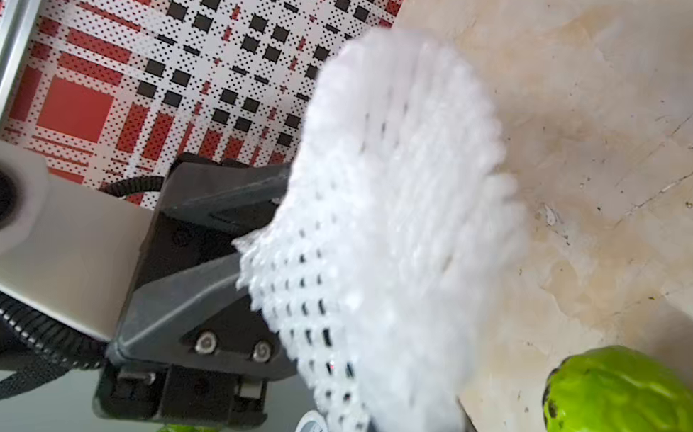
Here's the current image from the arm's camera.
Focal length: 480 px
**Question:** Report the depth value at point (672, 134).
a. 0.278m b. 0.135m c. 0.569m
**Answer:** a.

**Question:** In this photo, does point (264, 367) lie less than 0.14m from the point the shot was taken from?
a. Yes b. No
**Answer:** b.

**Question:** i need the depth for point (682, 188)
a. 0.151m b. 0.269m
**Answer:** b.

**Question:** Can you tell how far point (27, 67) is from the camera?
a. 1.108m b. 0.615m
**Answer:** b.

**Question:** How far from the camera would you say point (501, 30) is?
a. 1.213m b. 0.272m c. 0.737m d. 0.447m
**Answer:** d.

**Question:** Distance from camera: which is greater, point (631, 71) or point (84, 166)?
a. point (84, 166) b. point (631, 71)
**Answer:** a.

